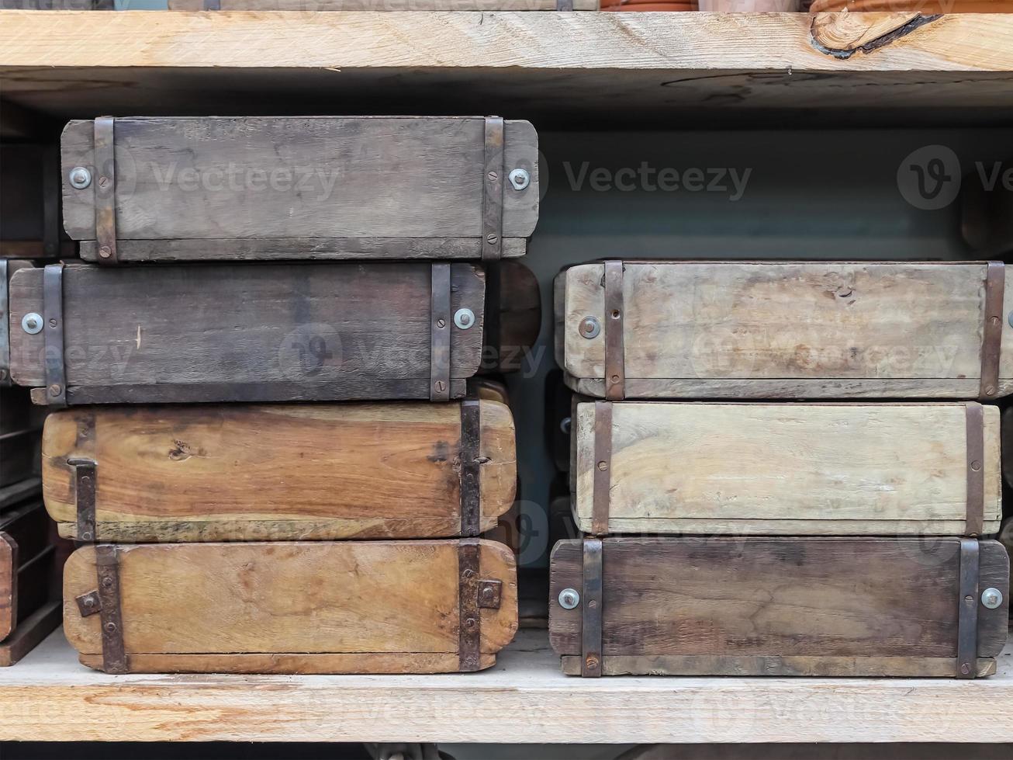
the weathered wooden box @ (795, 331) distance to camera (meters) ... 0.713
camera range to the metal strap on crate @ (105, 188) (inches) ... 27.0
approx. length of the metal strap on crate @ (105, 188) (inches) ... 3.6
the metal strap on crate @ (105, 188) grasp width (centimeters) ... 1.5
